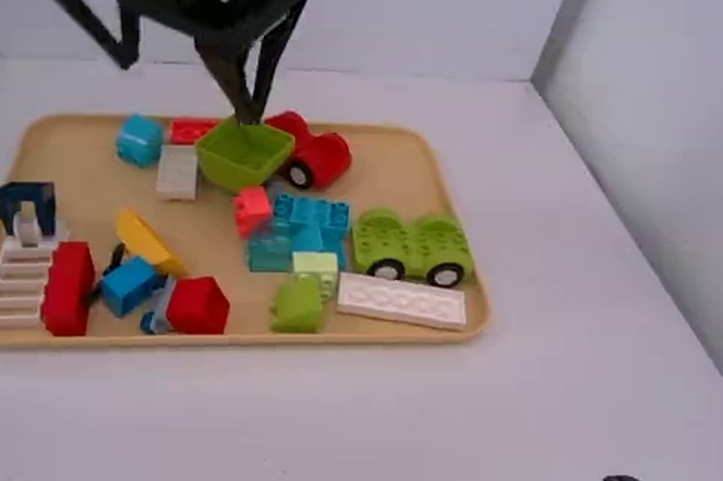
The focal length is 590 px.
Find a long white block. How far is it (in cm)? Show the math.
Position in the image: (400, 303)
Edges: (339, 292), (466, 311)
Span in the image = sqrt((466 - 339)^2 + (311 - 292)^2) = 128 px
Actual span: about 9.6 cm
Distance = focal length * actual span / span in the image = 590 * 9.6 / 128 = 44.2 cm
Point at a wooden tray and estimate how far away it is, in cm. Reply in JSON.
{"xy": [355, 335], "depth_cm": 41.5}
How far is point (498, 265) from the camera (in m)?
0.497
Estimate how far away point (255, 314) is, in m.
0.426
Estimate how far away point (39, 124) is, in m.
0.537
